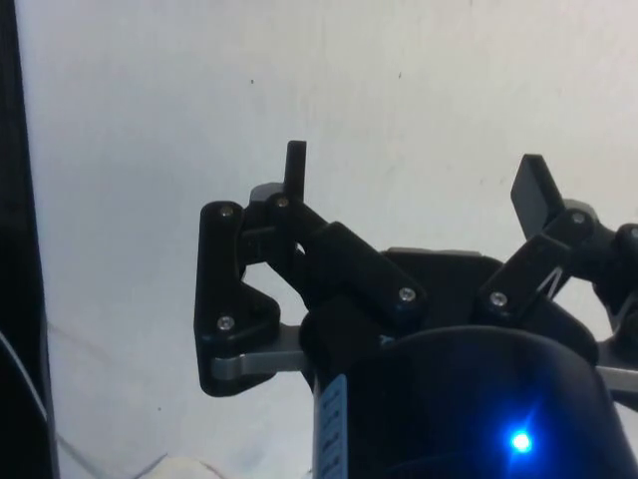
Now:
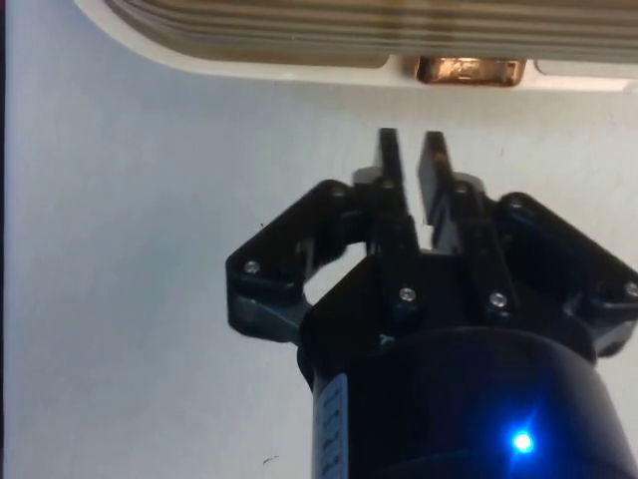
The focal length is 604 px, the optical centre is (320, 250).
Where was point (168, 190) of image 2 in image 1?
[165, 54]
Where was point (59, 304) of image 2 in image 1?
[79, 165]
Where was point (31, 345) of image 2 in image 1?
[59, 203]
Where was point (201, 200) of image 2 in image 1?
[196, 63]
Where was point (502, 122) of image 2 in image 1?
out of view
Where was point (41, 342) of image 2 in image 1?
[67, 200]
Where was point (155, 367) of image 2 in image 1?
[168, 220]
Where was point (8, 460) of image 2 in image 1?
[50, 304]
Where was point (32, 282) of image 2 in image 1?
[53, 146]
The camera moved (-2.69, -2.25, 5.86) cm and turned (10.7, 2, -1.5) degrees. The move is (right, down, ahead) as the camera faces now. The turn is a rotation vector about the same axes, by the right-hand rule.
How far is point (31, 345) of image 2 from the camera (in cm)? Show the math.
In image 1: (59, 203)
Lens distortion: small
Without the rotation = (59, 203) rotated by (-10.7, -2, 1.5) degrees = (33, 309)
Disparity in y = 309 - 345 = -36 px
Pixels from centre = 309 - 250 = 59 px
Depth = (focal length * move down - pixels from centre * move ahead) / disparity = (604 * (-2.25) - 59 * 5.86) / (-36) = (-1359 - 345.74) / (-36) = -1704.74 / (-36) = 47.4 cm
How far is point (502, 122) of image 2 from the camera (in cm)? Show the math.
In image 1: out of view, so can't triangulate
Estimated depth: about 41.2 cm
